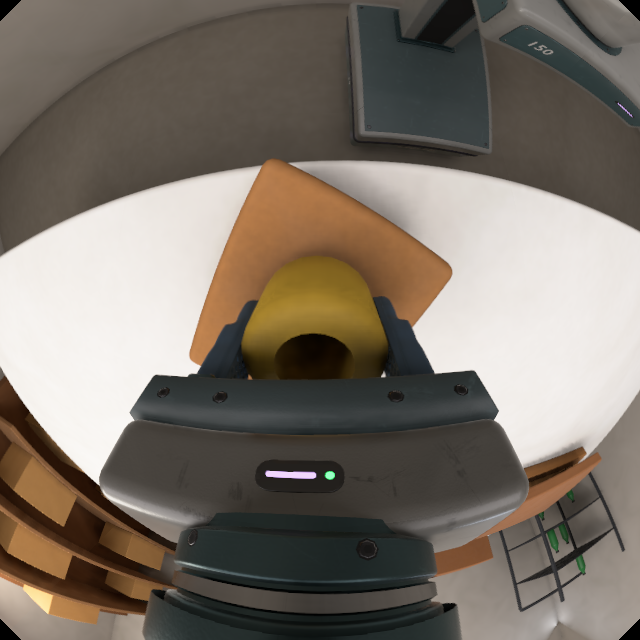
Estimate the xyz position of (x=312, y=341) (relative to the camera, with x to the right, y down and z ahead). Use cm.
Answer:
(-0.5, 1.3, 16.3)

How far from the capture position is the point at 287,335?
106mm

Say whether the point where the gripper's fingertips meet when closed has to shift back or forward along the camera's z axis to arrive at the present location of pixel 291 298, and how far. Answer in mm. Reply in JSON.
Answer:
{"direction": "back", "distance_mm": 62}

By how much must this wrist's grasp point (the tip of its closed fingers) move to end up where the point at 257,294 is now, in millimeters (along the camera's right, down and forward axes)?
(-41, -13, 14)

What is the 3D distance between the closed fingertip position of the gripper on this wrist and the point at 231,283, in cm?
6.3

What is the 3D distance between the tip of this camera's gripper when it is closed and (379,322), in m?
0.060

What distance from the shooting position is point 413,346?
0.362 feet

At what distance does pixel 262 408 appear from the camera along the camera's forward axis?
68mm

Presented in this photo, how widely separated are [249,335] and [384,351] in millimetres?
59

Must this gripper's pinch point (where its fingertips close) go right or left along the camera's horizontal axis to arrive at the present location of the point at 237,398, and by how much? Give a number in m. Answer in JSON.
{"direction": "left", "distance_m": 0.022}

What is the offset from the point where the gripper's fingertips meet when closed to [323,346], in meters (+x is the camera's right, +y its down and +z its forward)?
(0.004, 0.021, -0.006)

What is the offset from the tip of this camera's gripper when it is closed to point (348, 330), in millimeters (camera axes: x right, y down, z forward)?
(13, 9, -59)

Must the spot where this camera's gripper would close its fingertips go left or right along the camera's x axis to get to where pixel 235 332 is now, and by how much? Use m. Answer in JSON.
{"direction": "left", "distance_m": 0.040}

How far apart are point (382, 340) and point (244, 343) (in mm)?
60

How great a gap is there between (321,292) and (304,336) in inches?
2.63

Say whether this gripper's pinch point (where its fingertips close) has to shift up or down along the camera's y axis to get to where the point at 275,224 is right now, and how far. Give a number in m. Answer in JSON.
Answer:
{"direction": "up", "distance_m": 0.054}

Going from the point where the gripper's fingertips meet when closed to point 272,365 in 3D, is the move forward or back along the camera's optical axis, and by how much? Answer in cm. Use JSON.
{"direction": "back", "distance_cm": 4.9}

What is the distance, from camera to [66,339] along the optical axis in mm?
367

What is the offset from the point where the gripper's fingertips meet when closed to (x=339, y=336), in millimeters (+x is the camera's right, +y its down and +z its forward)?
(10, 12, -58)

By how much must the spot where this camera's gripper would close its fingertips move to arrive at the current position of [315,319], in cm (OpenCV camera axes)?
(0.0, 0.5, -6.1)
